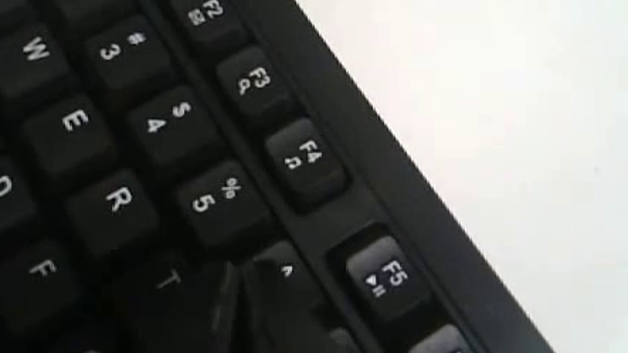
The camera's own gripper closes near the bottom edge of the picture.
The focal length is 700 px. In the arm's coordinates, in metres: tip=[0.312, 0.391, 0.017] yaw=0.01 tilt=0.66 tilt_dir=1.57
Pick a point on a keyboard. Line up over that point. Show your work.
Keyboard: at (34, 126)
Where the gripper would land: (237, 350)
Offset right in the picture ≈ -0.042 m
Offset up in the picture ≈ 0.042 m
Picture right, in the arm's axes = (cos(yaw), sin(yaw)) = (cos(0.01), sin(0.01)) = (1.000, 0.010)
Picture up, in the arm's axes = (-sin(yaw), cos(yaw)) = (-0.010, 1.000)
Move = offset right * picture right + offset up * picture up = -0.042 * (1.000, 0.010) + 0.042 * (-0.010, 1.000) = (-0.042, 0.042) m
New position = tip + move = (0.312, 0.391) + (-0.042, 0.042) = (0.270, 0.433) m
Length of the move = sqrt((-0.042)^2 + 0.042^2) = 0.059 m
Lined up already (within 0.02 m)? 0.059 >= 0.02, so no
